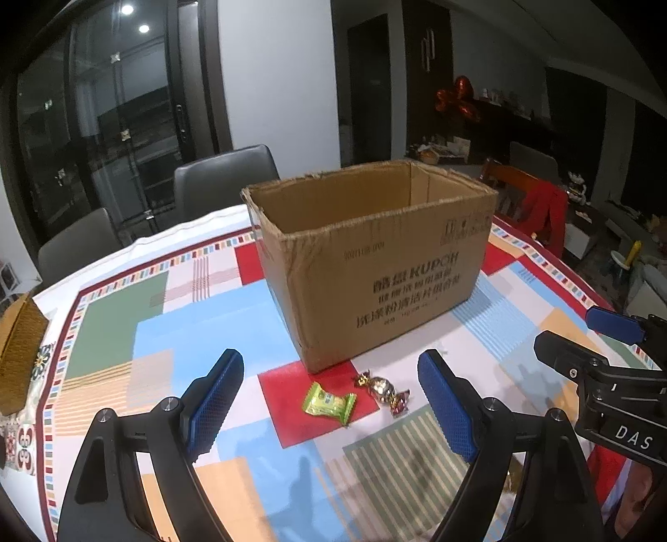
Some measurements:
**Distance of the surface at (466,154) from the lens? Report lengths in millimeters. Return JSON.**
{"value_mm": 2199}

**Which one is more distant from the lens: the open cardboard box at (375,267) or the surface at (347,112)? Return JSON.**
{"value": "surface at (347,112)"}

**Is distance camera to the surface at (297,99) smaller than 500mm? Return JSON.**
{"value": false}

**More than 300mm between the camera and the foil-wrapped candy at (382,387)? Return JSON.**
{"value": false}

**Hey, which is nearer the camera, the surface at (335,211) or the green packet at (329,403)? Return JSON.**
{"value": "green packet at (329,403)"}

